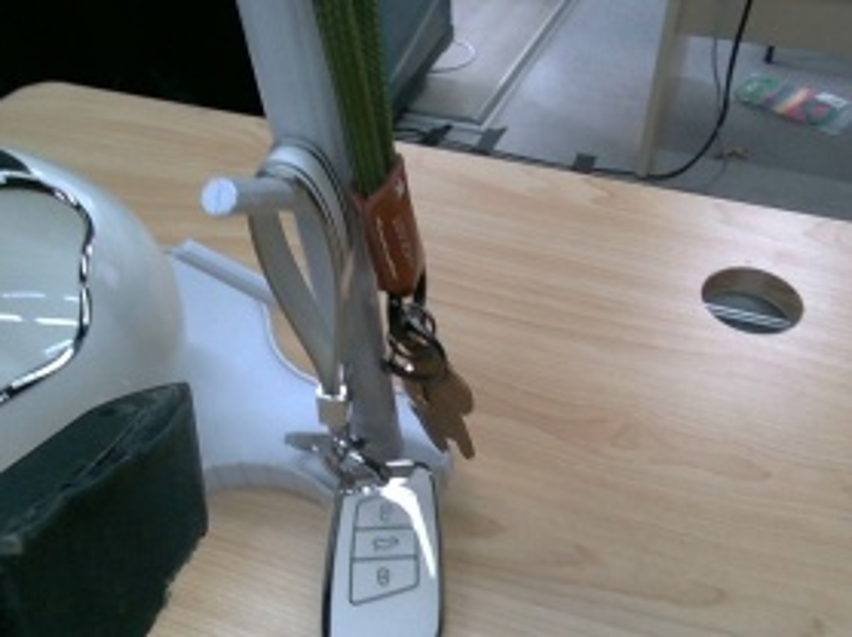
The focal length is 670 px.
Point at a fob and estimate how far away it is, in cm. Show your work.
Location: (381, 604)
Edges: (329, 561), (439, 561)
Size in the image = 439 - 329 = 110 px
Real size ≈ 3.6 cm
Depth = focal length * real size / size in the image = 670 * 3.6 / 110 = 21.9 cm
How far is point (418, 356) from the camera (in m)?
0.217
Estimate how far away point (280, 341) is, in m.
0.316
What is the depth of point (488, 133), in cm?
165.8
